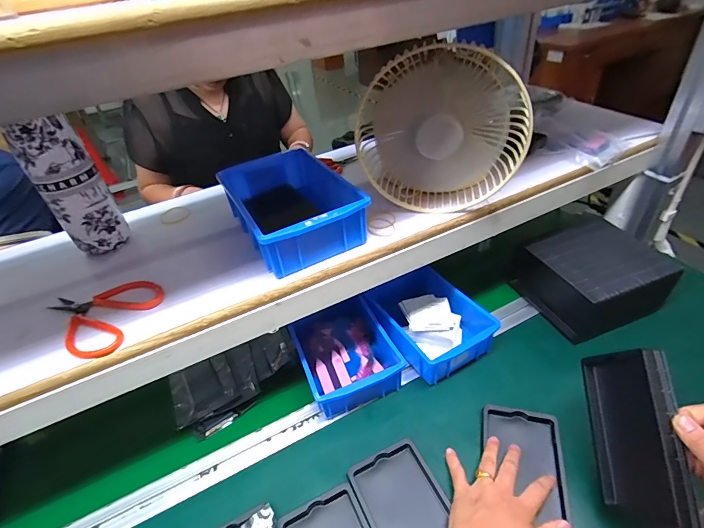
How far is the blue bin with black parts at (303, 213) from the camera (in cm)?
49.7
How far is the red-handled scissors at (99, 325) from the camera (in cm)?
41.7
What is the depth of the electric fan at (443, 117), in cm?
48.4
